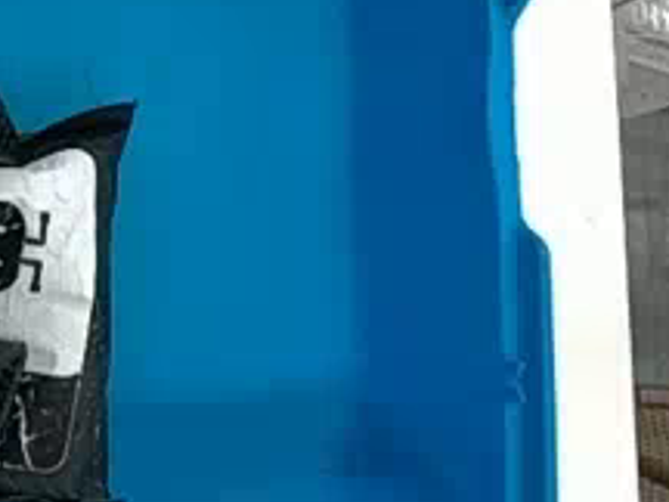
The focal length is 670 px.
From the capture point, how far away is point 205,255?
243 millimetres

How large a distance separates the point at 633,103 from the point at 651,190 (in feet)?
2.763

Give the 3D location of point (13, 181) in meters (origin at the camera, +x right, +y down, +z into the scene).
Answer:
(-0.082, -0.018, 0.164)

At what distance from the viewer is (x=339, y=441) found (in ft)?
0.885

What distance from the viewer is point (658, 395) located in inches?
39.32

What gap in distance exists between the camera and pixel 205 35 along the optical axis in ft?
0.825

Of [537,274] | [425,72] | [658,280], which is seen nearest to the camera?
[537,274]

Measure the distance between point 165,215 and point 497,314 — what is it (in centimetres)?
12.0

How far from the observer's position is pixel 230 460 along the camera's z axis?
9.55 inches

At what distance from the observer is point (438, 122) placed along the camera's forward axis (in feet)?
0.858

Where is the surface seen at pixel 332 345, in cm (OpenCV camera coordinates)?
(-0.1, 3.8, 27.3)

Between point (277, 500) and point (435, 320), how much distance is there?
8.8cm

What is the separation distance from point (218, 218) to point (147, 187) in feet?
0.097

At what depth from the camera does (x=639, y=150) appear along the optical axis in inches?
73.34

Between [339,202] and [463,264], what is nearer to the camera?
[463,264]

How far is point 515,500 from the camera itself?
0.752 feet

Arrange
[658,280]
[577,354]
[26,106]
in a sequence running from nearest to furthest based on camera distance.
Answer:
1. [26,106]
2. [577,354]
3. [658,280]

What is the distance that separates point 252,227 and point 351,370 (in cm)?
7.2

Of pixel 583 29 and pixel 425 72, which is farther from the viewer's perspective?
pixel 583 29

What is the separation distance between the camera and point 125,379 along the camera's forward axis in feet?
0.732

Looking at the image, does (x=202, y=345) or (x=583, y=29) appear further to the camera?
(x=583, y=29)

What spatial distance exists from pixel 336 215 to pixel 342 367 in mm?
62

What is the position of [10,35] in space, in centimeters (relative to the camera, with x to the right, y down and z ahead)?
(-10.4, -7.0, 20.6)
